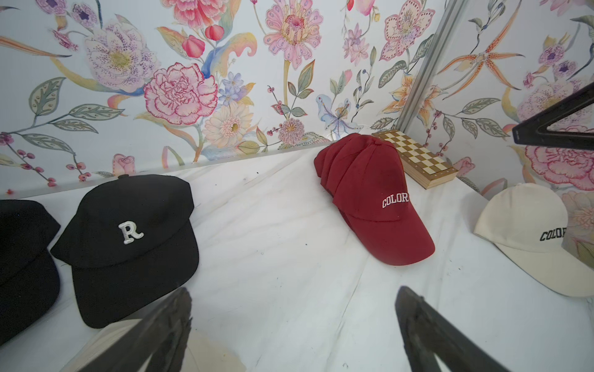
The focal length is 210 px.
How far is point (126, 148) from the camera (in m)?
0.491
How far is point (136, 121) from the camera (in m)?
0.469
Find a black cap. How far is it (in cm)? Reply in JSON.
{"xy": [126, 244], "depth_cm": 31.8}
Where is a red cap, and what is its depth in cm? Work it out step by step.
Pixel: (363, 172)
Endpoints: (343, 216), (406, 188)
Size in the image = √((406 - 343)² + (216 - 188)²) = 69 px
Physical size ≈ 13.4 cm
Distance = focal length × physical size / size in the image = 210 × 13.4 / 69 = 40.8 cm
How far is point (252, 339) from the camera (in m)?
0.292
